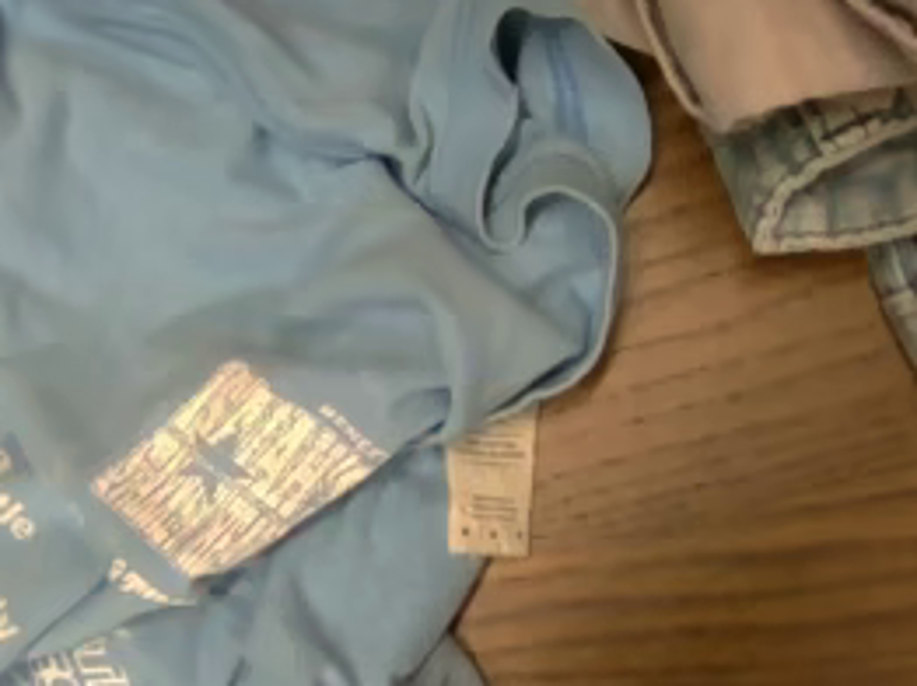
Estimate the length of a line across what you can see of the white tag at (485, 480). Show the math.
Real size ≈ 2.2 cm
Edges: (448, 477), (531, 484)
Apparent size = sqrt((531 - 448)^2 + (484 - 477)^2) = 83 px
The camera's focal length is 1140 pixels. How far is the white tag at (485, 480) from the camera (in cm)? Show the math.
Depth = focal length * real size / apparent size = 1140 * 2.2 / 83 = 30.2 cm
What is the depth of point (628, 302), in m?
0.287
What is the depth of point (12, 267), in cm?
33.5
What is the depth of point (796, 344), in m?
0.277
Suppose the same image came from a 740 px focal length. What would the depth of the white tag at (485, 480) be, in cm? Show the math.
Depth = focal length * real size / apparent size = 740 * 2.2 / 83 = 19.6 cm
